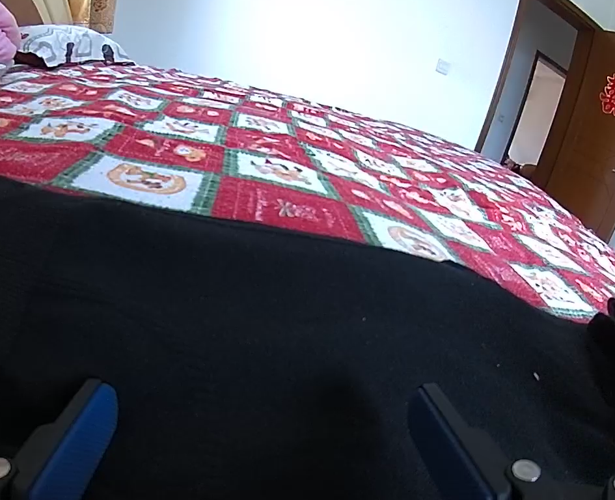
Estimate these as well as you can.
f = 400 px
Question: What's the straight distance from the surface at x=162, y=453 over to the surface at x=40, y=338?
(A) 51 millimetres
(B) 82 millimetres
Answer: A

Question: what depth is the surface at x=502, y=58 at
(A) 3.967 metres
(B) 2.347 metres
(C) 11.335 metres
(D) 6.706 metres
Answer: B

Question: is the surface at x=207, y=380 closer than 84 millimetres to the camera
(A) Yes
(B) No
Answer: B

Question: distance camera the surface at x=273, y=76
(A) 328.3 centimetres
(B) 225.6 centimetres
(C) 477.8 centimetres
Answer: B

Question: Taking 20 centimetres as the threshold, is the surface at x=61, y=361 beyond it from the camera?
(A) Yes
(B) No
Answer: B

